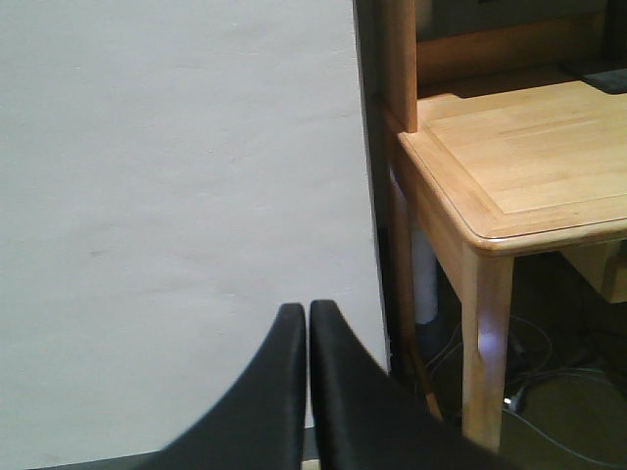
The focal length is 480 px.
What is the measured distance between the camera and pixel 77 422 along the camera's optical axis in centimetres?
101.3

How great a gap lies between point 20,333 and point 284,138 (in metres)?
0.60

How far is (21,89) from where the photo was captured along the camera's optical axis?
2.193 ft

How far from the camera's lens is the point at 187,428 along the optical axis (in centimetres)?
104.0

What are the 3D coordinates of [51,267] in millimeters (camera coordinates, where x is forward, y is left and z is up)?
(815, 418, -88)

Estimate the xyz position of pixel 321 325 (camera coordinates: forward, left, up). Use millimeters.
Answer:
(103, -4, -24)

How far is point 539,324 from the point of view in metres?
1.37

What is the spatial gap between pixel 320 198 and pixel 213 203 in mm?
172

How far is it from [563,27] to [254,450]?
3.346 feet

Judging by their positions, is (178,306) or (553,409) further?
(553,409)

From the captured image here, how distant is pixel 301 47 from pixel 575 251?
43.0 cm

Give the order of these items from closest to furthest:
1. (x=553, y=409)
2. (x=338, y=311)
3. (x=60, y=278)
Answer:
(x=338, y=311), (x=60, y=278), (x=553, y=409)

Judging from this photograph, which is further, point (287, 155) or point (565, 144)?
point (287, 155)

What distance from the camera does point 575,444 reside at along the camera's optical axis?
106.5cm

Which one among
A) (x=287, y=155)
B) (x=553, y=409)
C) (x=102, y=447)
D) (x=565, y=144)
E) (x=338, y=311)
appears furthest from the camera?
(x=553, y=409)

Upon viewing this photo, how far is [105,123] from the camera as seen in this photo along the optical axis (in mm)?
699

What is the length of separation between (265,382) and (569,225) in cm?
47.6

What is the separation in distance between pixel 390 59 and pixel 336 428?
2.442 ft

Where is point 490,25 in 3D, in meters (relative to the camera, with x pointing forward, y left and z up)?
(0.888, -0.339, 0.343)

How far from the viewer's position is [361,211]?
793mm

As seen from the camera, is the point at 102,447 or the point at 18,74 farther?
the point at 102,447

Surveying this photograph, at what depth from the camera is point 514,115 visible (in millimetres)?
730

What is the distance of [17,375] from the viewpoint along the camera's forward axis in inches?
36.77
